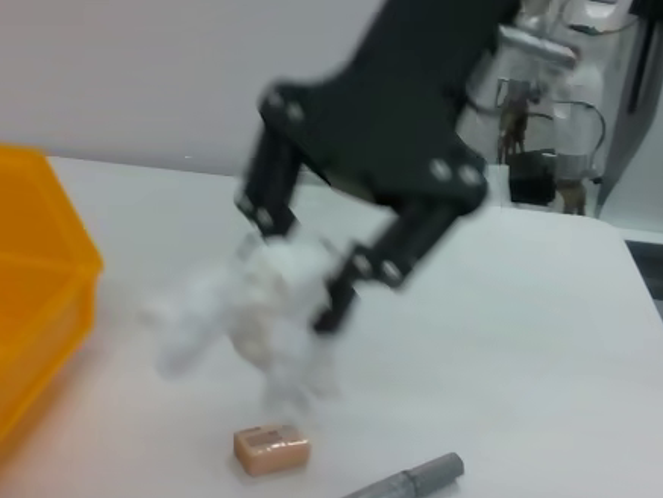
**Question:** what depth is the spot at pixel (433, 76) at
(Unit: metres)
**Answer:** 0.356 metres

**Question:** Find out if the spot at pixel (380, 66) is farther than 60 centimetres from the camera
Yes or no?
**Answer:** no

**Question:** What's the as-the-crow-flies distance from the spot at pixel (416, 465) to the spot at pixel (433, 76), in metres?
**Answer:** 0.203 metres

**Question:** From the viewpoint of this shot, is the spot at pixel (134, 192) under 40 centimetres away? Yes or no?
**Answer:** no

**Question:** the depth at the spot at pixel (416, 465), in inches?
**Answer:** 18.2 inches

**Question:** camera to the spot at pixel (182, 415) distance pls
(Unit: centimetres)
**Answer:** 48.0 centimetres

